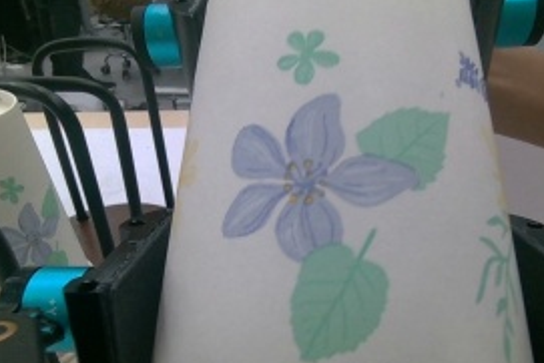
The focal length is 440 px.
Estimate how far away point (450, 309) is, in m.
0.063
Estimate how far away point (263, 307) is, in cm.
6.3
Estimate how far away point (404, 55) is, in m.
0.068
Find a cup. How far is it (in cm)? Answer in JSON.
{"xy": [336, 253], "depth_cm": 6.3}
